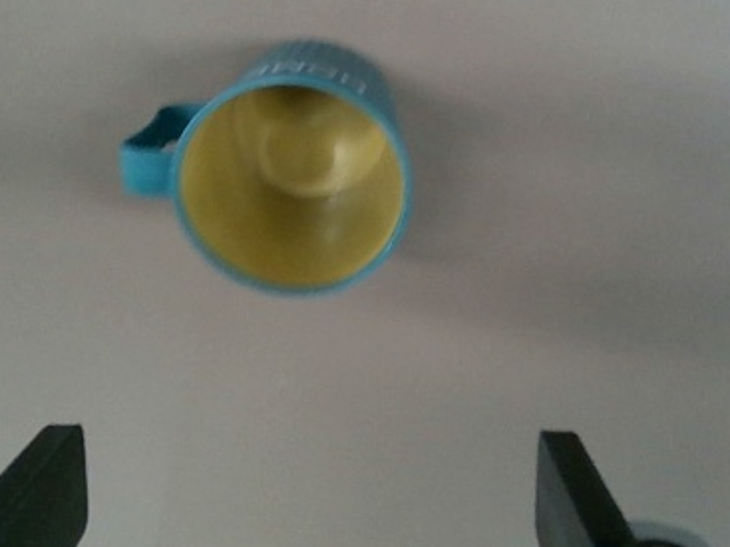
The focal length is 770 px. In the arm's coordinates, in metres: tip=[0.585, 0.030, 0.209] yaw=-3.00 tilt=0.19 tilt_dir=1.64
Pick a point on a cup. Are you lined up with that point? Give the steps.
Cup: at (287, 178)
Where the gripper would land: (346, 162)
Offset right in the image ≈ -0.027 m
Offset up in the image ≈ -0.008 m
Image right, in the arm's axes = (cos(yaw), sin(yaw)) = (cos(-3.00), sin(-3.00)) = (-0.990, -0.141)
Image up, in the arm's axes = (-sin(yaw), cos(yaw)) = (0.141, -0.990)
Move = offset right * image right + offset up * image up = -0.027 * (-0.990, -0.141) + (-0.008) * (0.141, -0.990) = (0.026, 0.012) m
New position = tip + move = (0.585, 0.030) + (0.026, 0.012) = (0.611, 0.042) m
Distance to move = sqrt(0.026^2 + 0.012^2) = 0.029 m
Lined up (within 0.02 m)? 0.029 >= 0.02, so no
